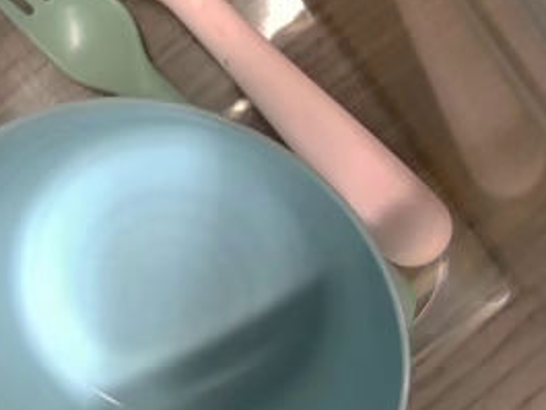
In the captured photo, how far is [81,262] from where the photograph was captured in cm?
18.5

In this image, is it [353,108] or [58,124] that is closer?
[58,124]

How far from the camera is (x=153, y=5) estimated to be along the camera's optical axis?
184 mm

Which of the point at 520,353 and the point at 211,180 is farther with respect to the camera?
the point at 520,353

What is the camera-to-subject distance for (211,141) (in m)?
0.177

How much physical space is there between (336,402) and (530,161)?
90 mm

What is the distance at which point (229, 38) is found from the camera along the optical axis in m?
0.179

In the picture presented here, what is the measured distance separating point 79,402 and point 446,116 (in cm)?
13.5

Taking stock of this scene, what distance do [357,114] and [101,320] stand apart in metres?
0.095

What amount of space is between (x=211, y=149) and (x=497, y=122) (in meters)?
0.083

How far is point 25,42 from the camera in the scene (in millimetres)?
188

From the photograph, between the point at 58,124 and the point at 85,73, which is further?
the point at 85,73

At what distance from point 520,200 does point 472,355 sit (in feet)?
0.161

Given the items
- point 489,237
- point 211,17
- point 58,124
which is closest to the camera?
point 58,124

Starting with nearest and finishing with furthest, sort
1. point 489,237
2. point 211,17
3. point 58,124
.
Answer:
point 58,124, point 211,17, point 489,237

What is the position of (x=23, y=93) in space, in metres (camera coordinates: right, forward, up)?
(-0.073, 0.191, 0.033)

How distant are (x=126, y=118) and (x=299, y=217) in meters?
0.051

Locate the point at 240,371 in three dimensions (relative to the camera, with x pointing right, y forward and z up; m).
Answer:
(-0.010, 0.192, -0.048)

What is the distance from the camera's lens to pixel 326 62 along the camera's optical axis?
192 millimetres

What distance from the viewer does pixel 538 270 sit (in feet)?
0.673

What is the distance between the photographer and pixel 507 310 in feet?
0.679

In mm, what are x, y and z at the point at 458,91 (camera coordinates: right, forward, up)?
(52, 195, 32)

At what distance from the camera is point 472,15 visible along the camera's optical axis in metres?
0.192
